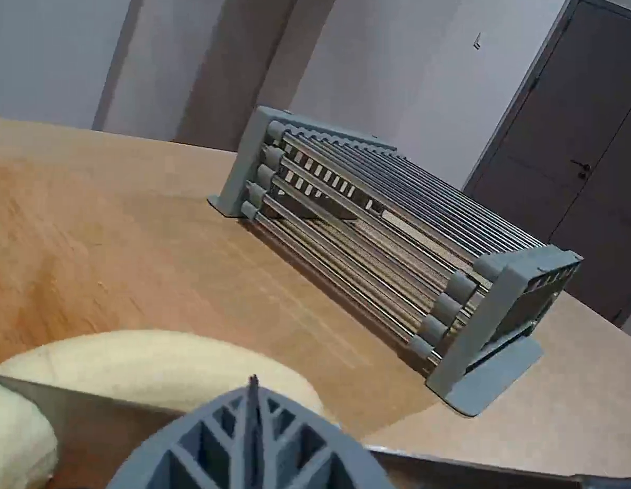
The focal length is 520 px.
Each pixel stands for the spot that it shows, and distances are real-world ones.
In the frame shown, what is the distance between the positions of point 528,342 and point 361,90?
1.99m

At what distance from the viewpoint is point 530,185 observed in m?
4.10

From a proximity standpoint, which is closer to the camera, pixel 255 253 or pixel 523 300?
pixel 523 300

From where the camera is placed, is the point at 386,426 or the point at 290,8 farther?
the point at 290,8

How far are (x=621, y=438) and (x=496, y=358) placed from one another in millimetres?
116

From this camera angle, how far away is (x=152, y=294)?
0.761ft

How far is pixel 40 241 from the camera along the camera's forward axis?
0.23 metres

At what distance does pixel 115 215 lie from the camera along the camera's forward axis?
0.28 meters

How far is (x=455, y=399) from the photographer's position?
31.4cm

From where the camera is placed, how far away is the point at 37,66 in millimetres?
1245

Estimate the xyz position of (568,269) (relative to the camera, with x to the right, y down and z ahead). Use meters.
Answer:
(0.189, 0.018, 0.385)

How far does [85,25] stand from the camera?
1.28 metres

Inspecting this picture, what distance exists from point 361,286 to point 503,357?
14.0 cm

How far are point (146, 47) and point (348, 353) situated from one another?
1.63 metres

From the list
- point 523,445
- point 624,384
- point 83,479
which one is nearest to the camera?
point 83,479

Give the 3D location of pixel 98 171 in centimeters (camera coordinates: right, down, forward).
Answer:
(-16.2, -5.6, 37.0)

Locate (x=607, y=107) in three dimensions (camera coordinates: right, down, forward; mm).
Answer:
(2173, -1016, 3774)

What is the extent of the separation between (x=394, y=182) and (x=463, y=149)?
382.8 cm

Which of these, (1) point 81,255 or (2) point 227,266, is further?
(2) point 227,266

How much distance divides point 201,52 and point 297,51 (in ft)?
1.27

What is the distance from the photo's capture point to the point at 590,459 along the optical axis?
0.33 metres

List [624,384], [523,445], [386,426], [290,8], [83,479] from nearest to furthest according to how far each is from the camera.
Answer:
[83,479] < [386,426] < [523,445] < [624,384] < [290,8]

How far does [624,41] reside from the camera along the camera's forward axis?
369.2 cm
